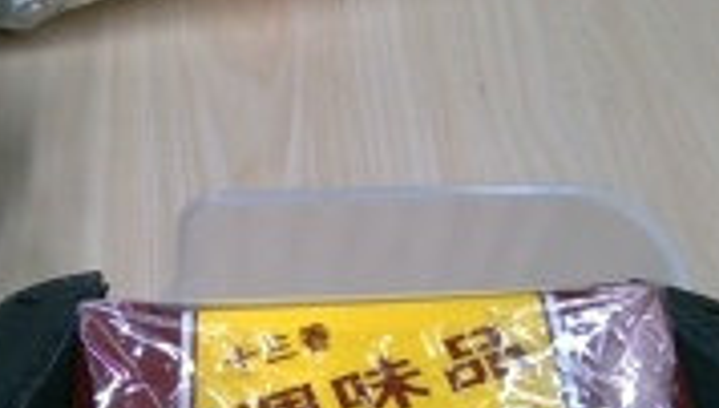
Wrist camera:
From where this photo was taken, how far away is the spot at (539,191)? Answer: 0.241 metres, roughly.
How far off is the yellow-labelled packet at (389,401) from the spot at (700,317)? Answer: I get 0.033 metres.
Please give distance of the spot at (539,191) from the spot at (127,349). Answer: 0.175 metres or so.
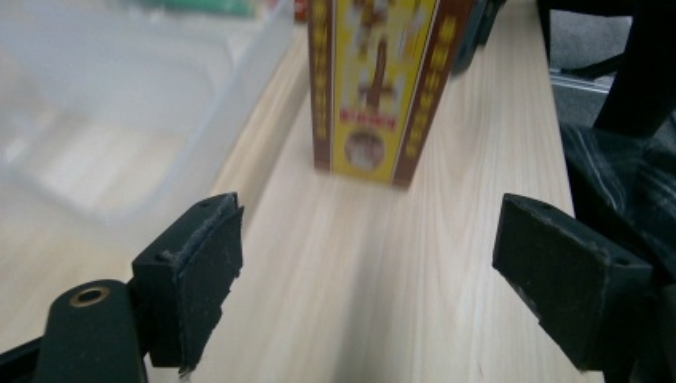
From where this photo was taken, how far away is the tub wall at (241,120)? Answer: 0.223 metres, roughly.
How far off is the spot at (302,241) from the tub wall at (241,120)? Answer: I get 0.092 metres.
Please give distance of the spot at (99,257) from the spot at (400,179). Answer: 0.166 metres or so.
